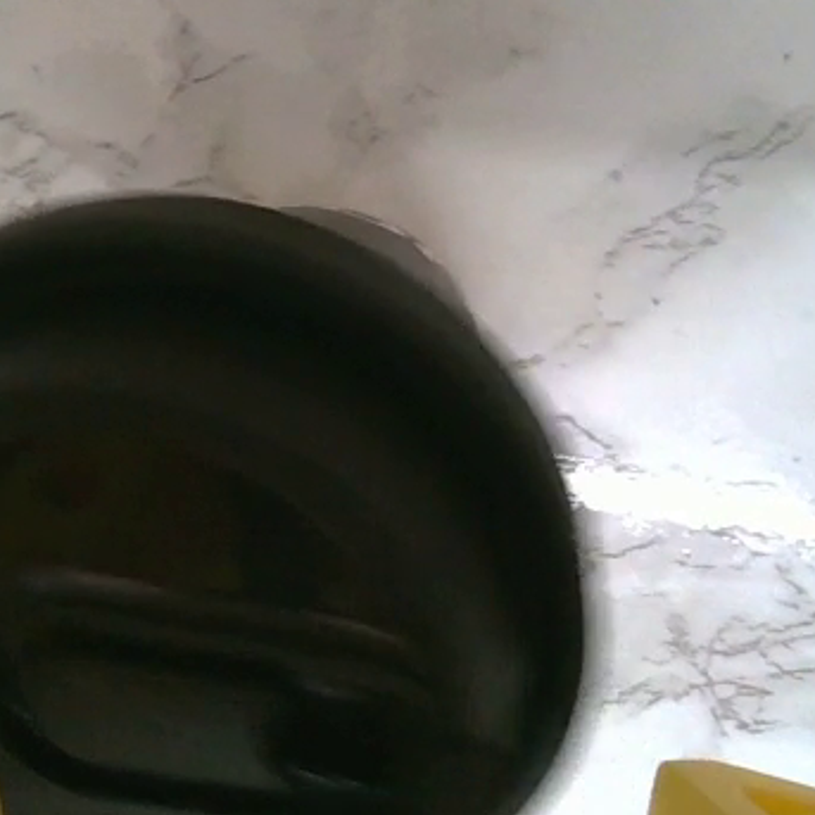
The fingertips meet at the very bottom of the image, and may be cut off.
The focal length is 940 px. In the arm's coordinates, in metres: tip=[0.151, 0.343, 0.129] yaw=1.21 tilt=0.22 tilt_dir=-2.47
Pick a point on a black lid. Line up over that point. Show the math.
Black lid: at (188, 519)
Where the gripper would land: (322, 798)
Error right in the image ≈ -0.010 m
Error up in the image ≈ 0.033 m
Image right, in the arm's axes = (cos(yaw), sin(yaw)) = (cos(1.21), sin(1.21)) = (0.353, 0.936)
Image up, in the arm's axes = (-sin(yaw), cos(yaw)) = (-0.936, 0.353)
Move = error right × image right + error up × image up = -0.010 × (0.353, 0.936) + 0.033 × (-0.936, 0.353) = (-0.034, 0.002) m
Goal = tip + move = (0.151, 0.343) + (-0.034, 0.002) = (0.117, 0.345) m
Distance to move = √((-0.034)² + 0.002²) = 0.034 m
Lined up already (within 0.02 m)? 0.034 ≥ 0.02, so no
